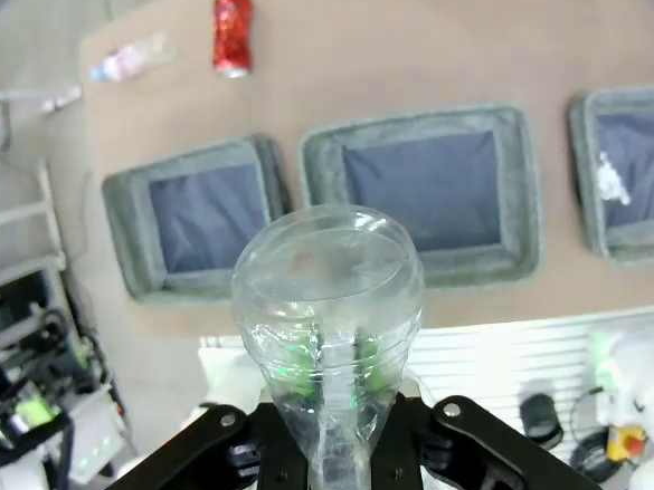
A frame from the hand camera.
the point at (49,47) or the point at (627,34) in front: the point at (627,34)
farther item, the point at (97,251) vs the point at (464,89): the point at (97,251)
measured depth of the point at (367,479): 3.0in
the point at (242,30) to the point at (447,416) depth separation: 17.0in
